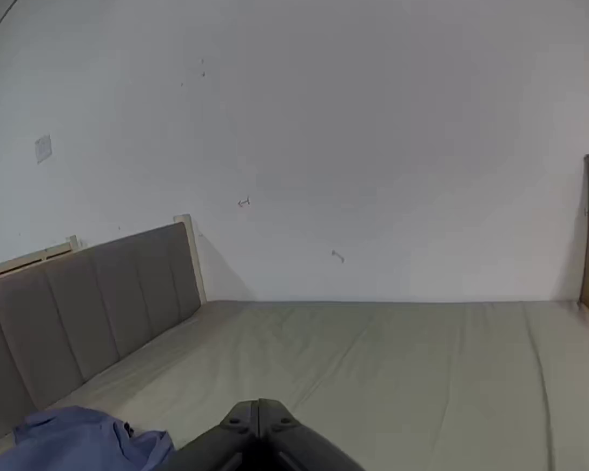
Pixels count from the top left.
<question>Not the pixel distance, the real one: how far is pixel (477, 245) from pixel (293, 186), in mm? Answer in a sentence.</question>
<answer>The Euclidean distance from pixel (477, 245) to pixel (293, 186) measures 653 mm.</answer>
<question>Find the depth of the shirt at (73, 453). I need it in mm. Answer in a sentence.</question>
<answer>The camera is separated from the shirt at (73, 453) by 377 mm.</answer>
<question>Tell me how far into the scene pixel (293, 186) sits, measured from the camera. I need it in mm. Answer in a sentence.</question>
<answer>From where the picture was taken, pixel (293, 186) is about 1066 mm away.</answer>
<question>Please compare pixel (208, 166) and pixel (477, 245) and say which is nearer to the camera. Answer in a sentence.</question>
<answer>In this photo, of pixel (208, 166) and pixel (477, 245), the one closer to the camera is pixel (477, 245).</answer>
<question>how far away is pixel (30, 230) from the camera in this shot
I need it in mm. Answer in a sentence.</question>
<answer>Pixel (30, 230) has a depth from the camera of 1693 mm.</answer>
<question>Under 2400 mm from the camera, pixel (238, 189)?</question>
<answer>yes</answer>
